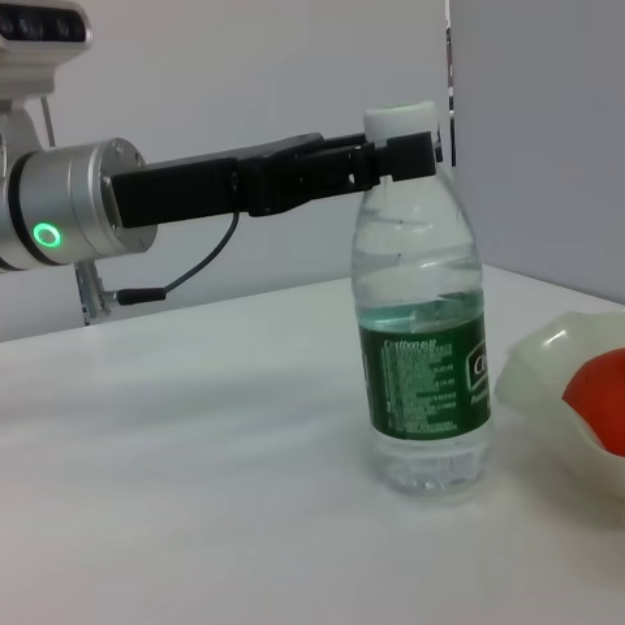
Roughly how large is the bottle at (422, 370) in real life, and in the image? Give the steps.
Actual size ≈ 14.7 cm
Edges: (410, 180), (431, 491)
Size in pixels = √((431 − 410)² + (491 − 180)²) = 312 px
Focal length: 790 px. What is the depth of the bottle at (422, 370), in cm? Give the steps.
Depth = focal length × actual size / size in pixels = 790 × 14.7 / 312 = 37.2 cm
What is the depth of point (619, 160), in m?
0.626
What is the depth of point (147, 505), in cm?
39.7
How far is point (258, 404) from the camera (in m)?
0.512
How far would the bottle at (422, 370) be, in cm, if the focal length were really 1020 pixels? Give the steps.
Depth = focal length × actual size / size in pixels = 1020 × 14.7 / 312 = 48.1 cm
